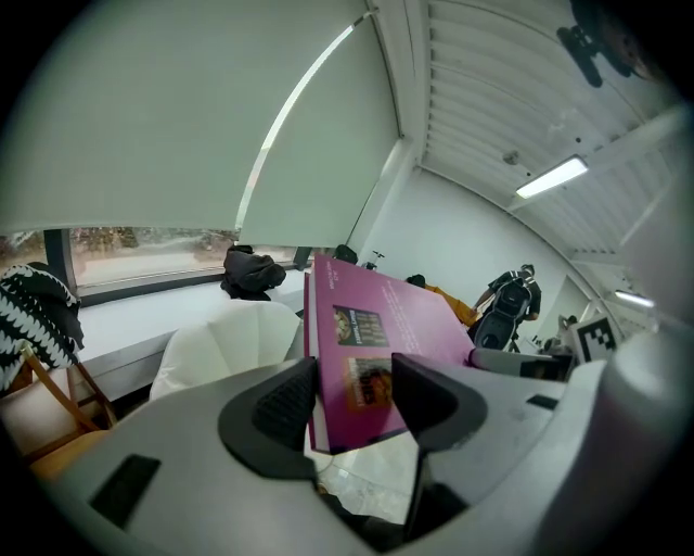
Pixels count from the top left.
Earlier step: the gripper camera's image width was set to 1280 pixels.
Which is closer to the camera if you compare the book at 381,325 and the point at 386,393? The point at 386,393.
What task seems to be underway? Gripping and moving a book
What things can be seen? A purple book, black-tipped gripper jaws, a white chair, window blinds, dark clothing or bags, ceiling lights and a person with a backpack.
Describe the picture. A gripper holds a purple book upright in a bright white room with window blinds, chairs and a person wearing a backpack in the background.
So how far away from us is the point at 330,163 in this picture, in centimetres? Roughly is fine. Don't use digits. One hundred thirteen centimetres.
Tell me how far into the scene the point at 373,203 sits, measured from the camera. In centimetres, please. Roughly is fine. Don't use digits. Two hundred twenty-one centimetres.
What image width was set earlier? 1280 pixels
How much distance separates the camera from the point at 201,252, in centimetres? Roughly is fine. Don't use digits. Eighty-five centimetres.
